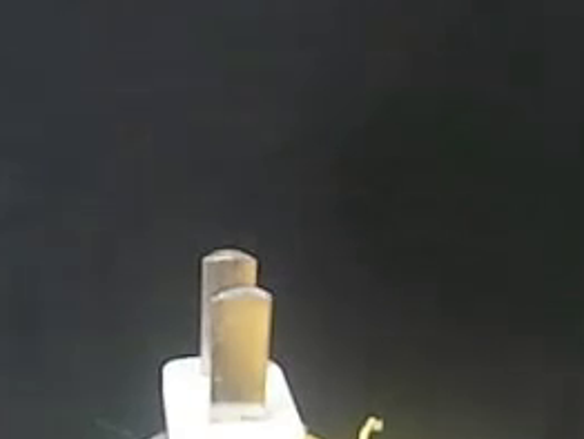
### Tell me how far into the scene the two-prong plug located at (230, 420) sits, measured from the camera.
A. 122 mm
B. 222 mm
A.

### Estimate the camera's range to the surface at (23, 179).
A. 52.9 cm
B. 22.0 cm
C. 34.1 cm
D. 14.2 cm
B.

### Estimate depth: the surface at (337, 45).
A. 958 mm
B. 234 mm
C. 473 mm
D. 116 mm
B.

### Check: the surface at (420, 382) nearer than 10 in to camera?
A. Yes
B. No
A.

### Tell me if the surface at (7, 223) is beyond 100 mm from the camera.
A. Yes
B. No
A.

